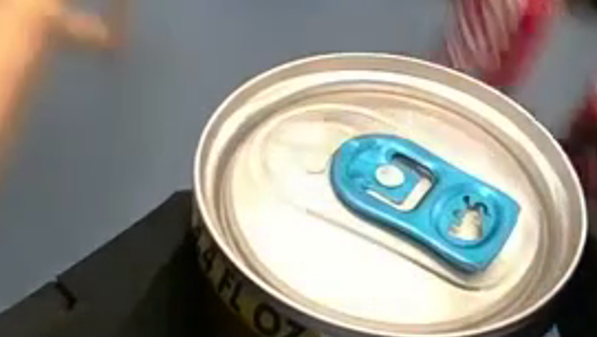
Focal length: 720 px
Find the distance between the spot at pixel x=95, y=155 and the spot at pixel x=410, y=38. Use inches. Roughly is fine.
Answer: 13 in
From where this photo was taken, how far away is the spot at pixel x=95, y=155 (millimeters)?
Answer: 433 mm
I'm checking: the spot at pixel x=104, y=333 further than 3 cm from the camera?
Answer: yes
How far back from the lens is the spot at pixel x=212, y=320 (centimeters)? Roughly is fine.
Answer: 9 cm
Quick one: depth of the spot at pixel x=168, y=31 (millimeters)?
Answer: 550 mm
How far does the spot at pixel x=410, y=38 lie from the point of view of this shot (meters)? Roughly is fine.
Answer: 0.63 m
